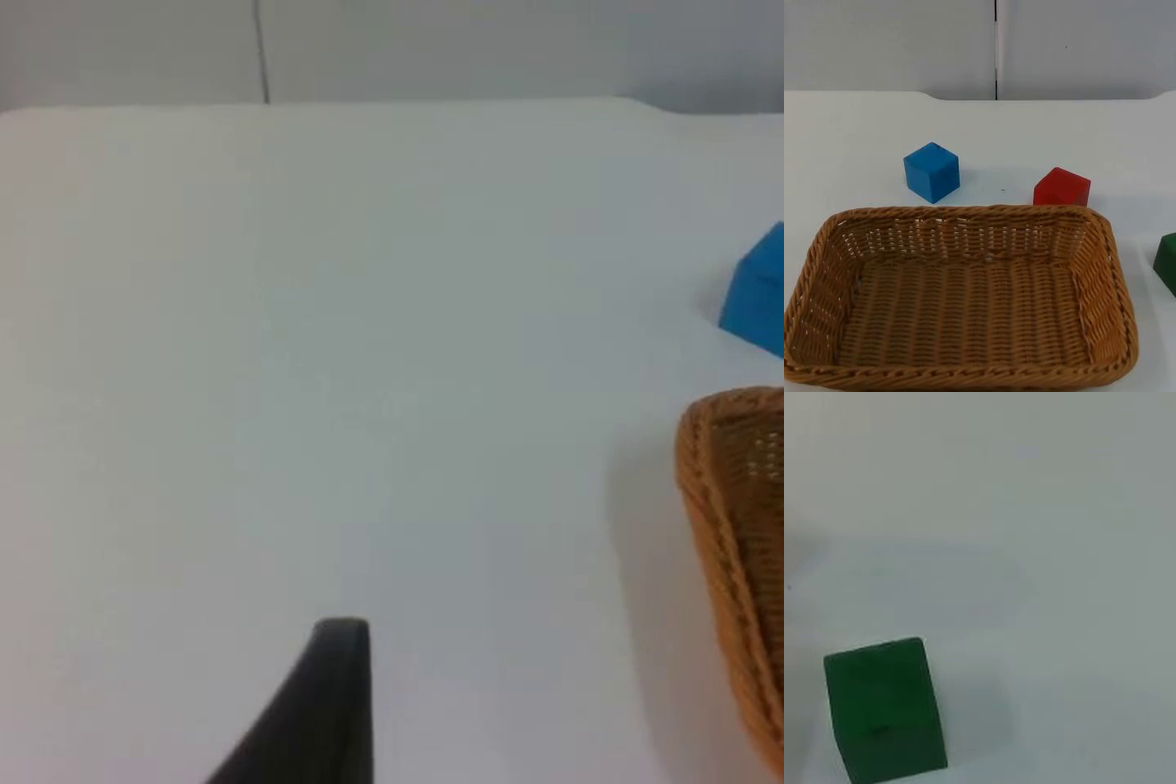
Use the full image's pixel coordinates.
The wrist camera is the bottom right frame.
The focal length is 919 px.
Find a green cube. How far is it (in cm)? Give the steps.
Pixel: (882, 711)
Edges: (870, 647), (898, 778)
Span in pixels = sqrt((898 - 870)^2 + (778 - 647)^2) = 134 px
Physical span ≈ 6.6 cm
Distance from the camera = focal length * physical span / span in pixels = 919 * 6.6 / 134 = 45.3 cm
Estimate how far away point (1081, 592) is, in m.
0.518
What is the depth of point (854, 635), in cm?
50.7
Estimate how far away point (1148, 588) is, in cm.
51.8
